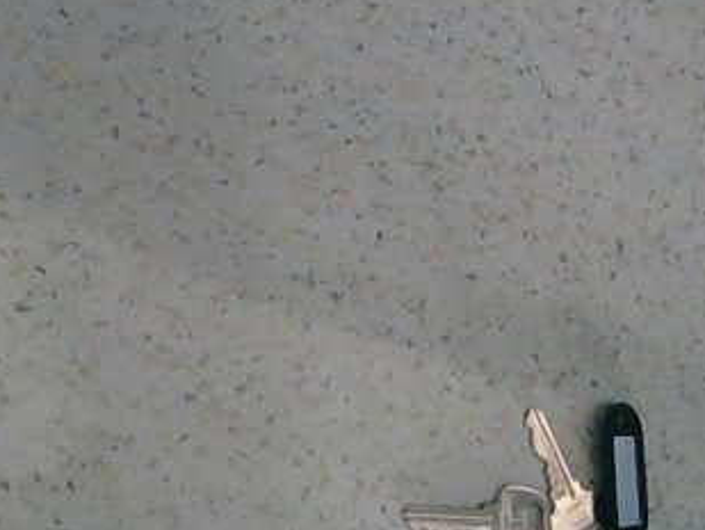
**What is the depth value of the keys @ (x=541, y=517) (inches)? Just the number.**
11.8

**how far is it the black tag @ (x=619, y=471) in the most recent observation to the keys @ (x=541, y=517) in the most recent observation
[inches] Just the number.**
1.3

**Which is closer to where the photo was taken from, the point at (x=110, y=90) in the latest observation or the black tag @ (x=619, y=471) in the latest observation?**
point at (x=110, y=90) in the latest observation

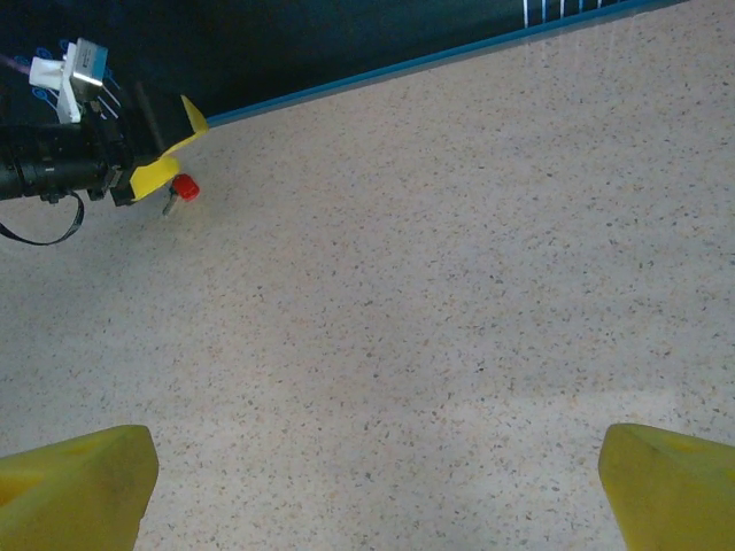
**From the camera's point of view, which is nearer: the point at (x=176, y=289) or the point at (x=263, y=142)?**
point at (x=176, y=289)

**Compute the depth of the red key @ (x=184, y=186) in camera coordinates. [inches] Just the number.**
20.2

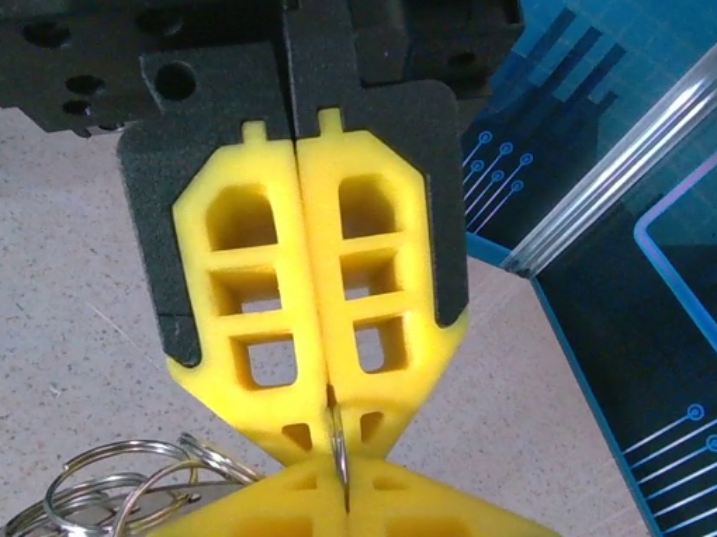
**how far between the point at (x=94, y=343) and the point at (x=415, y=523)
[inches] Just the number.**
13.8

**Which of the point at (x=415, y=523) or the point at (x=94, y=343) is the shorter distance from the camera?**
point at (x=415, y=523)

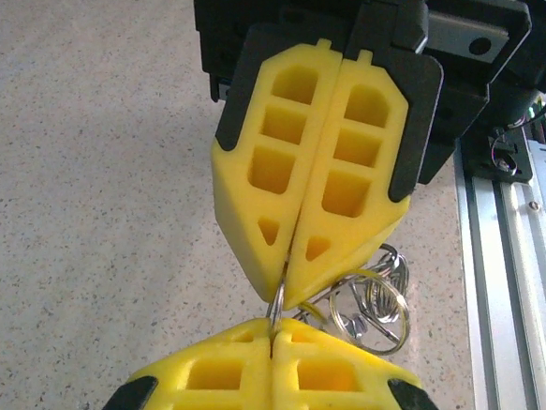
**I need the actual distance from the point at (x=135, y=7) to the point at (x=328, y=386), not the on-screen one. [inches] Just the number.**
25.0

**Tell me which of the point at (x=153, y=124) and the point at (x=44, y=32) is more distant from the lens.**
point at (x=44, y=32)

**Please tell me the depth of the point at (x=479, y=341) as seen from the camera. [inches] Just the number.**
11.9

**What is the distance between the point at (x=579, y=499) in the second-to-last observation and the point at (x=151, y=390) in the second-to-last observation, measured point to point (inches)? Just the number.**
16.4

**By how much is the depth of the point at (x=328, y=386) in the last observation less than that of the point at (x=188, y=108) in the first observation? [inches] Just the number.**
7.7

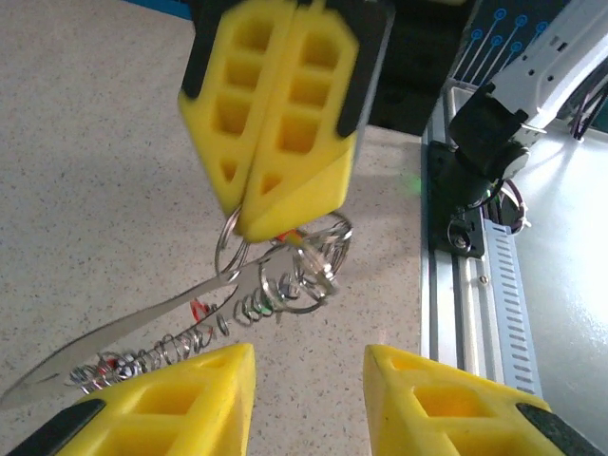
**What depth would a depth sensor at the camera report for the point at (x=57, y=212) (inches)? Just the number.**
15.0

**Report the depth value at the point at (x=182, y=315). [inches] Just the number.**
13.6

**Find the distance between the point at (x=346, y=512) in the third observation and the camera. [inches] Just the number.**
2.7

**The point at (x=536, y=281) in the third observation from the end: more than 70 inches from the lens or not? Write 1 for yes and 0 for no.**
0

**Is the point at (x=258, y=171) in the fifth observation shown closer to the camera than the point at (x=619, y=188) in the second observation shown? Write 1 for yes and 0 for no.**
1

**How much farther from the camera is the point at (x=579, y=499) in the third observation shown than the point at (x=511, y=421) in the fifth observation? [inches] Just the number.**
18.7

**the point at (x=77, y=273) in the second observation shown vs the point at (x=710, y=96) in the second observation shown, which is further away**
point at (x=77, y=273) in the second observation shown

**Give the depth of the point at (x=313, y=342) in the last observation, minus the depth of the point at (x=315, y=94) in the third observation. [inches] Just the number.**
10.7

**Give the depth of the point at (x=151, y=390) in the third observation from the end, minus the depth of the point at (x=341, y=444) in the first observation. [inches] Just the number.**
3.7

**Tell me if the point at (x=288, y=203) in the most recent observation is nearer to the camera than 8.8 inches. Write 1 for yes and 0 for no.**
1

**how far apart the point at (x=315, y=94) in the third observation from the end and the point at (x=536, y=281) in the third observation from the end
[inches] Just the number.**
32.5

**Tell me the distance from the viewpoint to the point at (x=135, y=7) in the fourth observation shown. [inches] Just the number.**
21.9

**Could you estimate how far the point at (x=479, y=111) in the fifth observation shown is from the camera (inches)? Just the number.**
15.7

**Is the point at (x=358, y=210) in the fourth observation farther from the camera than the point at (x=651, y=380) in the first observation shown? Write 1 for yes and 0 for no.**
0

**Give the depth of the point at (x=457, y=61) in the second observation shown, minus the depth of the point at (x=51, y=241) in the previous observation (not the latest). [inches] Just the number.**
6.4

